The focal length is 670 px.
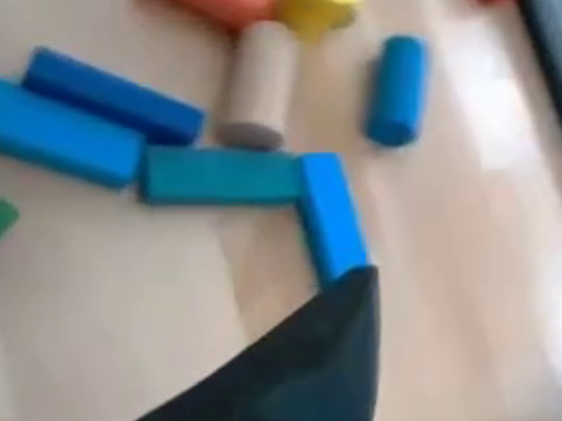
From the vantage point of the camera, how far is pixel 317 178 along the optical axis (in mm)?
340

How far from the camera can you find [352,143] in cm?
37.8

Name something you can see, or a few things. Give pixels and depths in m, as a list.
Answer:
- plain wood peg (253, 79): 0.328 m

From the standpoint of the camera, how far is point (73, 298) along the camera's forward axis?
0.29 m

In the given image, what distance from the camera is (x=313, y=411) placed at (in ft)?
0.22

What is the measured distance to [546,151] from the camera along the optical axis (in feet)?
1.51

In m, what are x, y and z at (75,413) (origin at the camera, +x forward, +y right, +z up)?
(0.274, -0.075, -0.076)

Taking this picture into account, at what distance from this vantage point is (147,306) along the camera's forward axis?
11.76 inches

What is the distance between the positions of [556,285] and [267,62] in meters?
0.24

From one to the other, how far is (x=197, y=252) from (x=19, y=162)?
8.0 centimetres

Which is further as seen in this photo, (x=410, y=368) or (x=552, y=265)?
(x=552, y=265)

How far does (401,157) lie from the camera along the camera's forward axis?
1.285 ft

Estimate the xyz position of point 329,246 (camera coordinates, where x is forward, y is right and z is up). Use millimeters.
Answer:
(331, 25, -18)

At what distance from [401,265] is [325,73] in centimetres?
11.7

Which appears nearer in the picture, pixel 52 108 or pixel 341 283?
pixel 341 283

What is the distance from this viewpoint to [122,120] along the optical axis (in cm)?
30.1

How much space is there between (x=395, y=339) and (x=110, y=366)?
0.14m

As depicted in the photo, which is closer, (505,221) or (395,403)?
(395,403)
